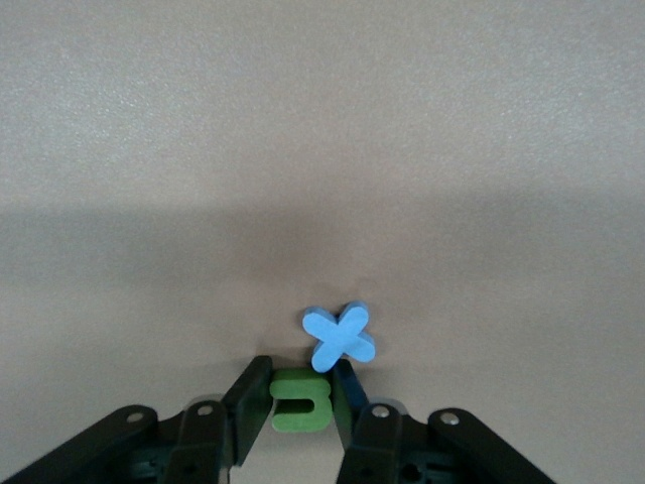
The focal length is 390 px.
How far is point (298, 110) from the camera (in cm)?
13.5
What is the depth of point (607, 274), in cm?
14.3
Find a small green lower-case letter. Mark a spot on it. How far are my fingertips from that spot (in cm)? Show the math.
Where the fingertips would meet: at (301, 394), depth ~ 16.4 cm
Small green lower-case letter: at (300, 390), depth ~ 14.3 cm
Forward = object depth - fingertip depth = 14.3 - 16.4 = -2.1 cm
Right of the fingertips ~ 0.1 cm
Down from the fingertips ~ -0.9 cm
Distance = sqrt(forward**2 + right**2 + down**2) = sqrt((-2.1)**2 + 0.1**2 + (-0.9)**2) = 2.3 cm
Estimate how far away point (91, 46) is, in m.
0.133
